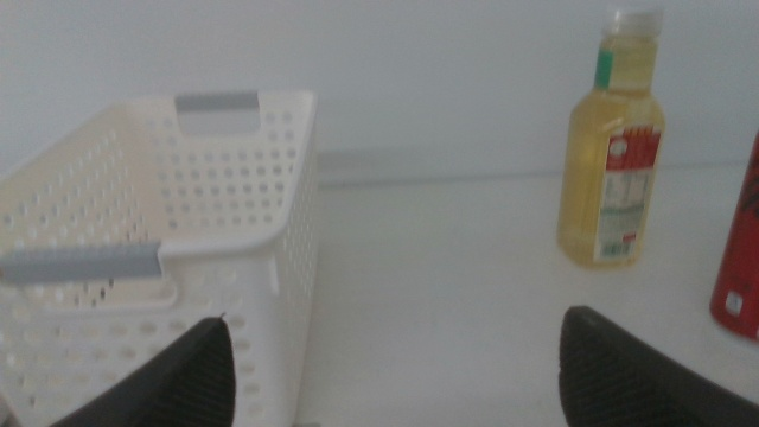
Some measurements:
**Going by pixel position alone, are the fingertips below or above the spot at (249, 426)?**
above

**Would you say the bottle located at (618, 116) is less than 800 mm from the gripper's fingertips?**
yep

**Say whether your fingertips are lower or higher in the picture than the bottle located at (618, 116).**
lower

